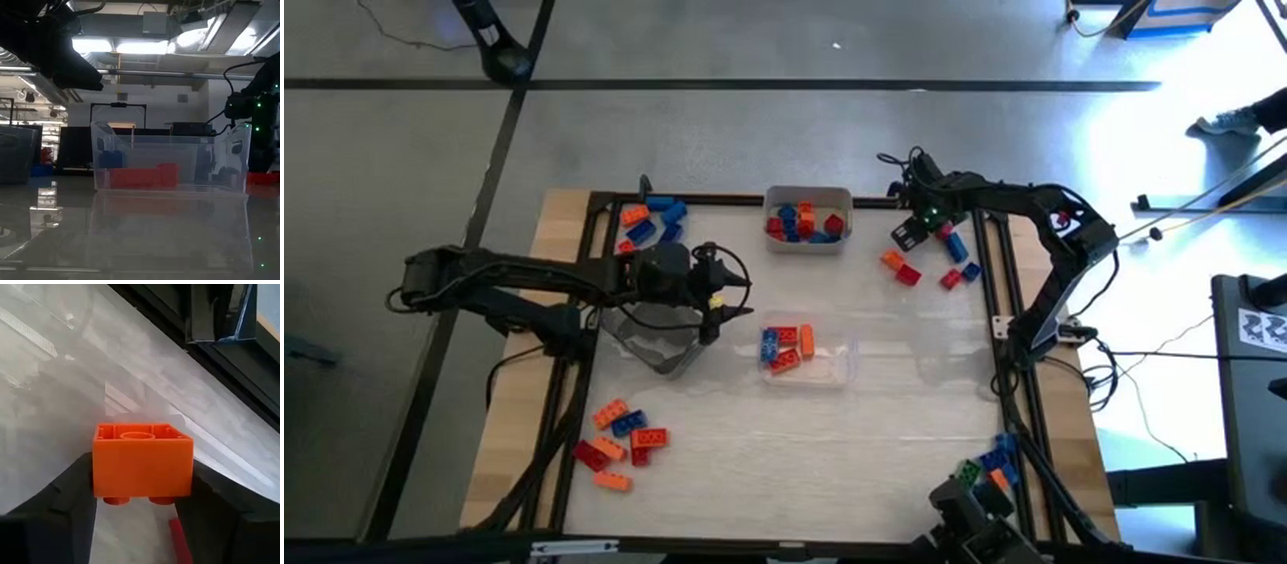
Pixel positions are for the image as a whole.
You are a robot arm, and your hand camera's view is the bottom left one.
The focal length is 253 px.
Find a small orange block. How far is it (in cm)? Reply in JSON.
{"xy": [143, 460], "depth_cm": 8.4}
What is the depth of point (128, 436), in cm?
9.8
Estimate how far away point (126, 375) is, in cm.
10.9
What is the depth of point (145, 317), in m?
0.107
